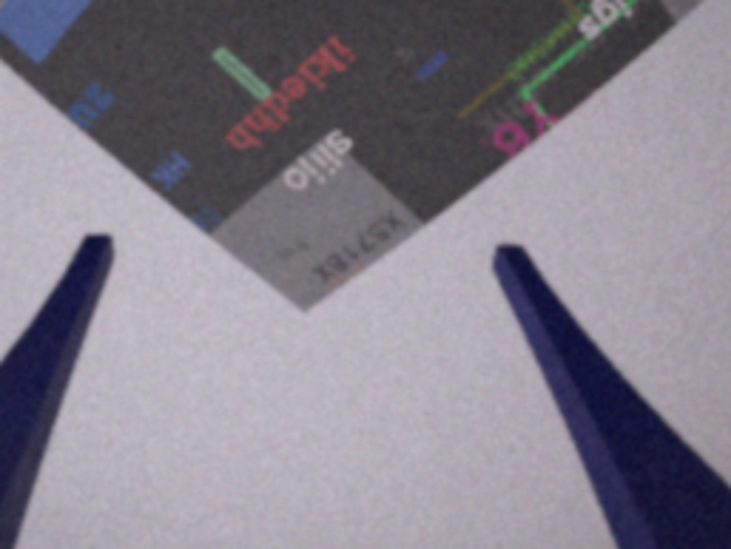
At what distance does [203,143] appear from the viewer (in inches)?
17.53

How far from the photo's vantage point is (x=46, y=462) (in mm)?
1753

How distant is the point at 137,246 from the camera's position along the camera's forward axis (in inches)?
49.58

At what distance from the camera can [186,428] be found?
63.21 inches

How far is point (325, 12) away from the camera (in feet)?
1.277

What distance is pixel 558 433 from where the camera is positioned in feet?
5.289
